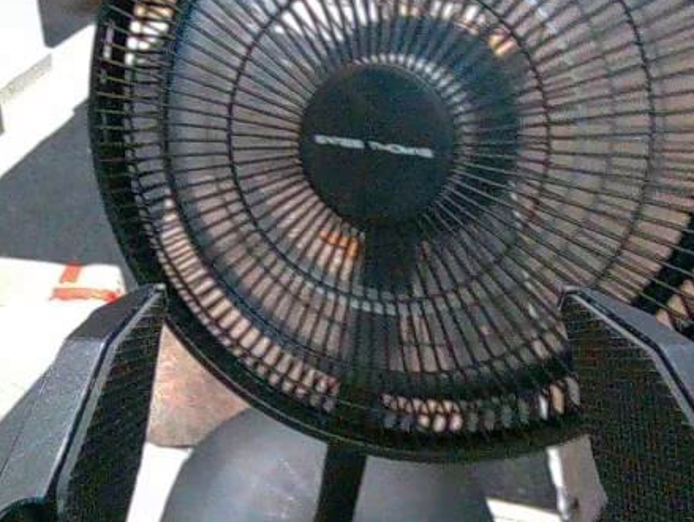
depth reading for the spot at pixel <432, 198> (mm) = 317
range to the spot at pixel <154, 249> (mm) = 385
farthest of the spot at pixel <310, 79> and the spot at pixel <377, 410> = spot at pixel <377, 410>
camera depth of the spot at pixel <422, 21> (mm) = 299
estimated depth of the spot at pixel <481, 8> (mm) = 291
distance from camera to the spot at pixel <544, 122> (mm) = 301
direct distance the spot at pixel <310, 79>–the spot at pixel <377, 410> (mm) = 189
